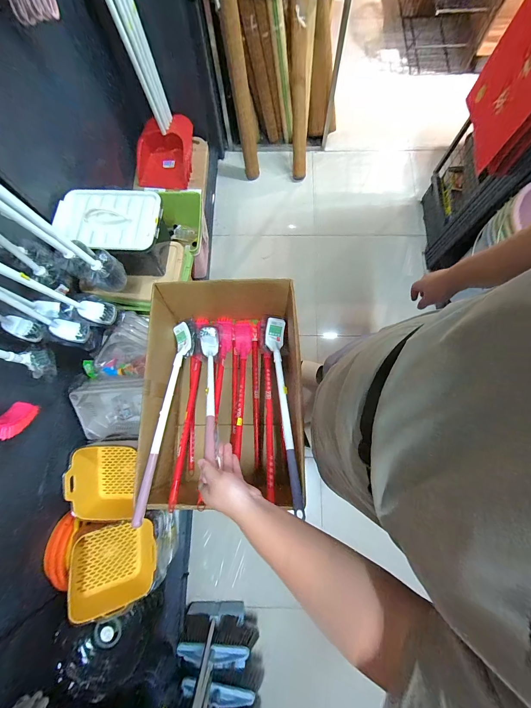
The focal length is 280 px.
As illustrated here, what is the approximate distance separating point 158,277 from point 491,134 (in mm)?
1408

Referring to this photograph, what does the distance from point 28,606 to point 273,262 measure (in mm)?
1706

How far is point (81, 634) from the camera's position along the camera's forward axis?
2.955 feet

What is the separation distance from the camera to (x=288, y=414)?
0.740m

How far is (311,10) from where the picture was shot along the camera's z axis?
1291 mm

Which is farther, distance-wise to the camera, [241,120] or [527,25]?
[241,120]

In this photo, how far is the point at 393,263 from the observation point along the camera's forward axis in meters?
1.698

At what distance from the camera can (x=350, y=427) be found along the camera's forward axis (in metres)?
0.367

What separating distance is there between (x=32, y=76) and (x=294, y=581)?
2.001 metres

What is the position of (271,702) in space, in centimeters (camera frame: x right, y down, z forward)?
(2.2, 130.2, 105.7)

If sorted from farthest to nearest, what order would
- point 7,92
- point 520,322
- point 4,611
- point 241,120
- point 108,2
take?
point 241,120 → point 7,92 → point 108,2 → point 4,611 → point 520,322

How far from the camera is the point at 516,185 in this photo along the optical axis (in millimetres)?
1092

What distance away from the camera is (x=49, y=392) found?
39.73 inches

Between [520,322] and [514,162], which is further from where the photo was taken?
[514,162]

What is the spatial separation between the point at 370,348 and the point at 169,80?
178.8 cm

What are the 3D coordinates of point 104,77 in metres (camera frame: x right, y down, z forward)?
(-0.718, -1.231, 1.261)

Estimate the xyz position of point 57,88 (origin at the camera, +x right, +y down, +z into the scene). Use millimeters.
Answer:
(-938, -1199, 1278)

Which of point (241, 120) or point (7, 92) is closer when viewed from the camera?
point (7, 92)

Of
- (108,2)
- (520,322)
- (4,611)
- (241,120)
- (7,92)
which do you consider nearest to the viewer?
(520,322)

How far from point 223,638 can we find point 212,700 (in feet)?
0.549

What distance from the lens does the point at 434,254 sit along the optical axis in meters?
1.617

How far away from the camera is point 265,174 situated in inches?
72.69

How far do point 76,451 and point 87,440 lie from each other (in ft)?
0.722
